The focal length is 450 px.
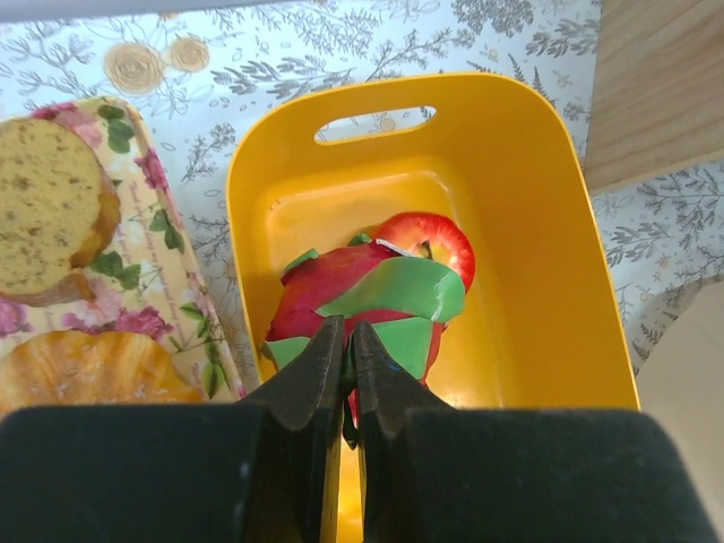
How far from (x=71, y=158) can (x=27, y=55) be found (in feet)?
0.299

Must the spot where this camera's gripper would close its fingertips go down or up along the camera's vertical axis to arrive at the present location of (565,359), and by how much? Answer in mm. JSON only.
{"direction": "down", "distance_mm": 42}

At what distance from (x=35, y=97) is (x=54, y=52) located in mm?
35

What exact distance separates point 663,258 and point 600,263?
214 millimetres

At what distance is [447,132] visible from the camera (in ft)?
1.035

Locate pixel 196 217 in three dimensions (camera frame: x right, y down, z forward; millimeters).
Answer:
(-114, -42, 323)

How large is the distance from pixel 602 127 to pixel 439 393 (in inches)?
10.97

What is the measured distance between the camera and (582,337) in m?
0.298

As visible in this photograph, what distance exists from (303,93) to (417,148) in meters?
0.100

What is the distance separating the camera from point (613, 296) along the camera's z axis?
26.9 centimetres

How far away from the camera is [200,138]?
327 millimetres

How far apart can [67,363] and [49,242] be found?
0.076 metres

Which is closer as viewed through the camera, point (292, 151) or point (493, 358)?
point (292, 151)

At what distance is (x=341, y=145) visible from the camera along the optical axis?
0.295m

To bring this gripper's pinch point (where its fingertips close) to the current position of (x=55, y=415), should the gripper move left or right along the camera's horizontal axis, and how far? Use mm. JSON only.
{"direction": "left", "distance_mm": 21}

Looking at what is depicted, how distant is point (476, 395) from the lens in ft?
1.194

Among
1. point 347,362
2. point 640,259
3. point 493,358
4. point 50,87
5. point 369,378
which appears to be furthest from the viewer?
point 640,259

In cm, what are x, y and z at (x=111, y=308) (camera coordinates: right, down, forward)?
(-16.5, 2.2, 30.1)

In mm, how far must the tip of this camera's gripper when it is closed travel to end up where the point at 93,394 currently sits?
196

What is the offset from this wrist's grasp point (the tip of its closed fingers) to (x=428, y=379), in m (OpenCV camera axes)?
(0.061, 0.065, 0.205)

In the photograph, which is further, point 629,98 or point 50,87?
point 629,98

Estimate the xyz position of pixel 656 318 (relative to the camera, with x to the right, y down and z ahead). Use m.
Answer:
(0.290, 0.041, 0.419)

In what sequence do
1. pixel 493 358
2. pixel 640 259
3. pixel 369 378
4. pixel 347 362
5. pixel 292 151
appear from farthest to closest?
pixel 640 259, pixel 493 358, pixel 292 151, pixel 347 362, pixel 369 378

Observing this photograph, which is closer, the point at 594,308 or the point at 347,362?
the point at 347,362

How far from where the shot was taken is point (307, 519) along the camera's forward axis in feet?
0.215

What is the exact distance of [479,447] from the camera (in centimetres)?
3.2

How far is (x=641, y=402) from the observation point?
1.338 ft
